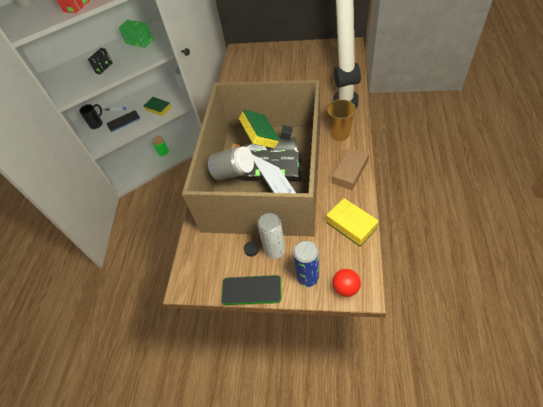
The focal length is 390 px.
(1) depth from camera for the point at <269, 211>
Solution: 92.7 cm
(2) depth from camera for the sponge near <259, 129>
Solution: 100.9 cm
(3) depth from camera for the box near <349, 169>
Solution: 106.9 cm
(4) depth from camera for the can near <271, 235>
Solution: 87.8 cm
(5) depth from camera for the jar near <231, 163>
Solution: 96.3 cm
